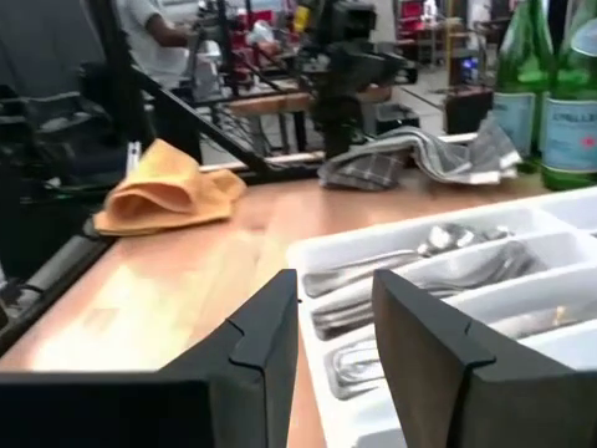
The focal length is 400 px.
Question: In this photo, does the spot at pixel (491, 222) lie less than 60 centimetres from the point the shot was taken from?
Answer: Yes.

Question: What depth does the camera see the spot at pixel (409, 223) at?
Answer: 42.0 centimetres.

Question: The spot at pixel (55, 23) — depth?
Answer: 232.5 centimetres.

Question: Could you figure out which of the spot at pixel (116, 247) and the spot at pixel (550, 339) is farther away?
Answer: The spot at pixel (116, 247).

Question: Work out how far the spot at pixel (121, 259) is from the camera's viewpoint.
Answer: 54.9 centimetres.

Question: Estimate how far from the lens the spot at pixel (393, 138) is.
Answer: 63.8 centimetres.

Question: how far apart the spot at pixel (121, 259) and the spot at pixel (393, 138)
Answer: 44.1 centimetres.

